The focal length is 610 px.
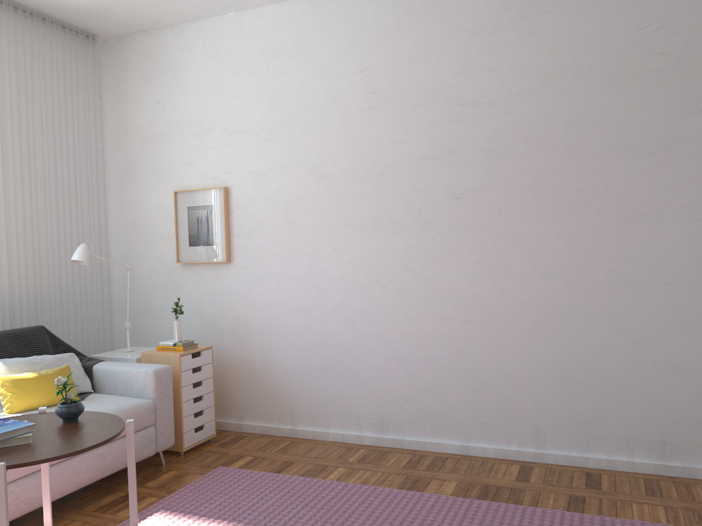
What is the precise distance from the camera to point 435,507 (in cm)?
290

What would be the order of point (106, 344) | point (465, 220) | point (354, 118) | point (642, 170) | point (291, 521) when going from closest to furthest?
point (291, 521) → point (642, 170) → point (465, 220) → point (354, 118) → point (106, 344)

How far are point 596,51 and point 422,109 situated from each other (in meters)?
1.00

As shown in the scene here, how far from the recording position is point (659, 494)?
2997 millimetres

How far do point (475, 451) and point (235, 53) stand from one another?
3044mm

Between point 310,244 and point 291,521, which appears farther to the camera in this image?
point 310,244

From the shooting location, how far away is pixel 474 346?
363 centimetres

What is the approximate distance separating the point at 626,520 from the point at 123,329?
3.63m

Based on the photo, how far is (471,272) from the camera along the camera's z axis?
3.61 meters

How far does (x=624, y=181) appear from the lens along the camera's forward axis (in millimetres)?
3270

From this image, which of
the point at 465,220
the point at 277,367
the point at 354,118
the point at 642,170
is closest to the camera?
the point at 642,170

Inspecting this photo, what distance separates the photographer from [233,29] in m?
4.17

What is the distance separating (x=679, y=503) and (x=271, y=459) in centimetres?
219

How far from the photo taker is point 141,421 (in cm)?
338

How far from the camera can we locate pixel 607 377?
11.0ft

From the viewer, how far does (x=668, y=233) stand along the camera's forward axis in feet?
10.5

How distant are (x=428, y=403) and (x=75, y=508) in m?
2.02

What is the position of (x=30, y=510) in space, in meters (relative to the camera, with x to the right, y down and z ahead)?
(-1.45, 1.07, 2.74)

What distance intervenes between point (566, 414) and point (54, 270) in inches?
135

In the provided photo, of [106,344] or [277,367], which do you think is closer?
[277,367]

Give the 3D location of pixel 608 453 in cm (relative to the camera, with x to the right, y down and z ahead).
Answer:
(142, 99, 336)

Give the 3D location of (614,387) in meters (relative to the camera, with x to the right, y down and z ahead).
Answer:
(1.45, 0.63, 3.34)
